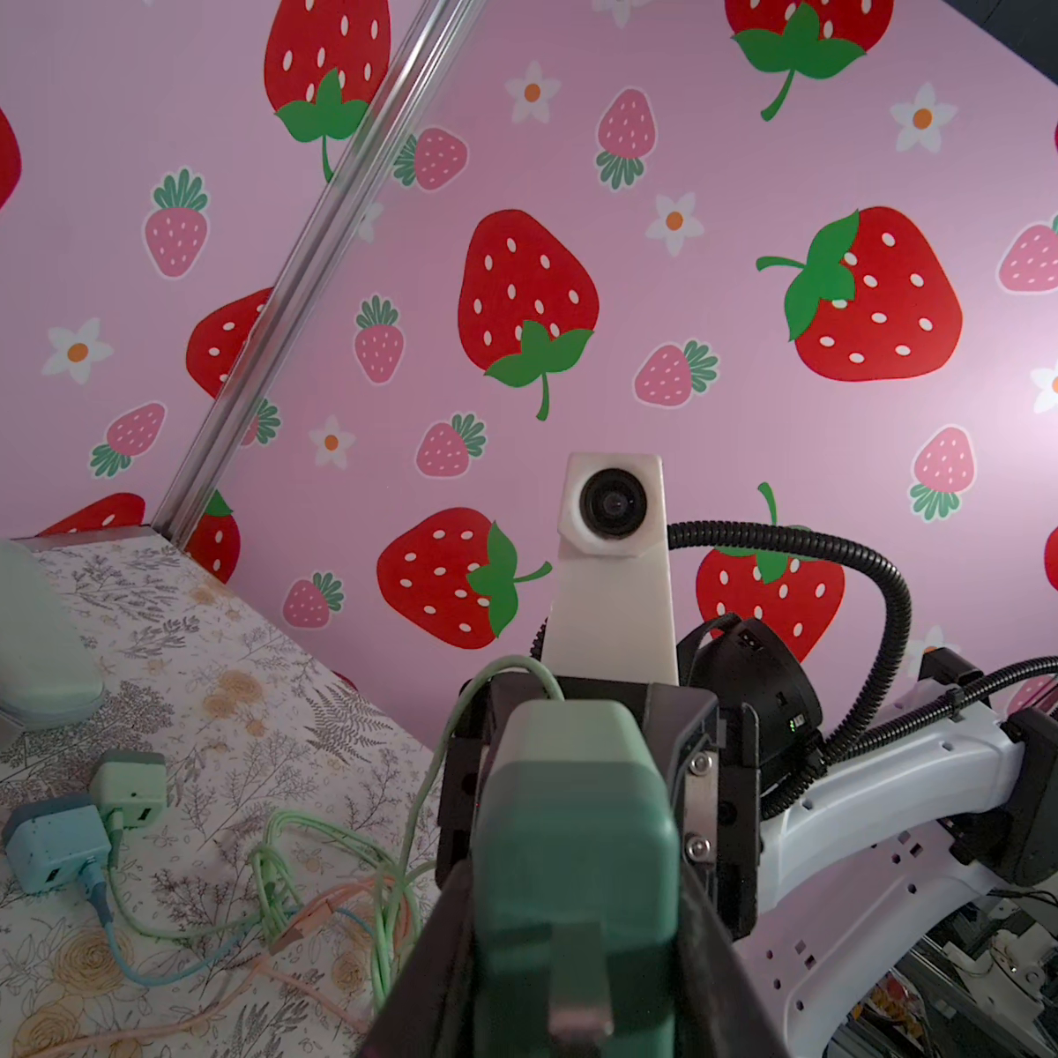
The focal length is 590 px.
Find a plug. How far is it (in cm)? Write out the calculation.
Location: (55, 839)
Endpoints: (40, 802), (70, 882)
Size in the image = sqrt((70 - 40)**2 + (882 - 802)**2) = 85 px
Actual size ~ 5.0 cm
Depth = focal length * actual size / size in the image = 590 * 5.0 / 85 = 34.7 cm
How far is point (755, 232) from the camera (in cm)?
65.4
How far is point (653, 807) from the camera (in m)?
0.081
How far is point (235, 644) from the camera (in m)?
0.656
